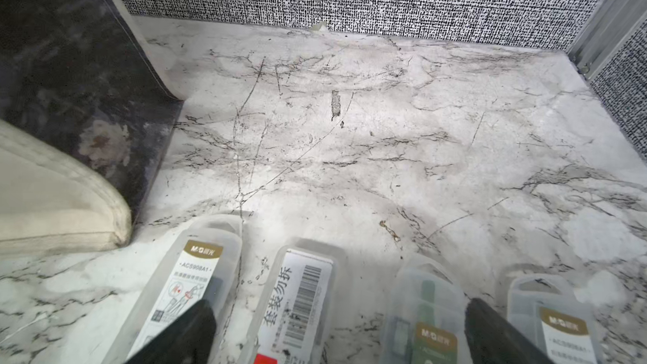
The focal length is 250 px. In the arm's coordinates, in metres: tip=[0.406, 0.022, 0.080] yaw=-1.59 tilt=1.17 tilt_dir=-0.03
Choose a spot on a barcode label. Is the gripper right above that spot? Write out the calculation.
Barcode label: at (299, 315)
Going straight down, the gripper lands at: (339, 350)
Gap right in the picture ≈ -0.022 m
Gap up in the picture ≈ 0.012 m
Picture right, in the arm's axes = (cos(yaw), sin(yaw)) = (cos(-1.59), sin(-1.59)) = (-0.019, -1.000)
Picture up, in the arm's axes = (-sin(yaw), cos(yaw)) = (1.000, -0.019)
Move = gap right × picture right + gap up × picture up = -0.022 × (-0.019, -1.000) + 0.012 × (1.000, -0.019) = (0.012, 0.022) m
New position = tip + move = (0.406, 0.022) + (0.012, 0.022) = (0.418, 0.044) m
Length of the move = √(0.012² + 0.022²) = 0.025 m
Lined up (within 0.02 m)? 0.025 ≥ 0.02, so no
